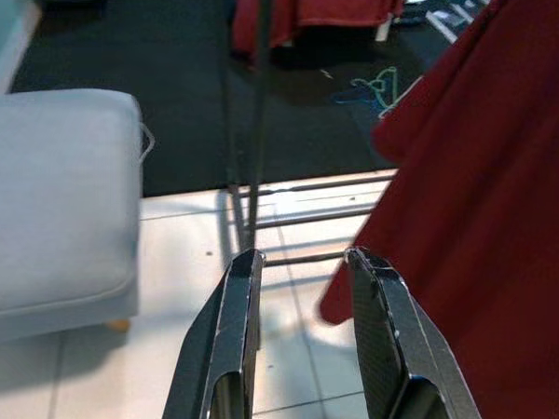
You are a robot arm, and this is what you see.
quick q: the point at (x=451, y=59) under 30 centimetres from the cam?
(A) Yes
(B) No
B

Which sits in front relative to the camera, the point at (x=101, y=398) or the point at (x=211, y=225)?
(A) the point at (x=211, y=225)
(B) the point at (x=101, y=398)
B

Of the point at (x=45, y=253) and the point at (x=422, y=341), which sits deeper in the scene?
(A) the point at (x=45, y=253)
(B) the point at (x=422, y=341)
A

